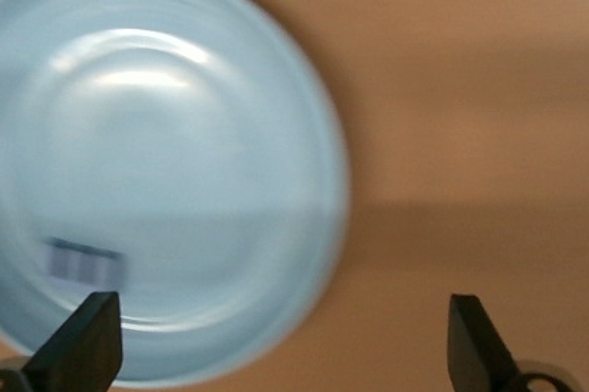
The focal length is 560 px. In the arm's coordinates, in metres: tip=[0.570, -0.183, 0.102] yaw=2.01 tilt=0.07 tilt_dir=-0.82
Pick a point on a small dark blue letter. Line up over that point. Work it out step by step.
Small dark blue letter: at (86, 262)
Going straight down, the gripper lands at: (309, 230)
Gap right in the image ≈ -0.112 m
Gap up in the image ≈ -0.019 m
Image right, in the arm's axes = (cos(yaw), sin(yaw)) = (cos(2.01), sin(2.01)) = (-0.425, 0.905)
Image up, in the arm's axes = (-sin(yaw), cos(yaw)) = (-0.905, -0.425)
Move = gap right × image right + gap up × image up = -0.112 × (-0.425, 0.905) + (-0.019) × (-0.905, -0.425) = (0.065, -0.093) m
New position = tip + move = (0.570, -0.183) + (0.065, -0.093) = (0.635, -0.276) m
Length of the move = √(0.065² + (-0.093)²) = 0.113 m
Lined up before the move (within 0.02 m)? 0.113 ≥ 0.02, so no
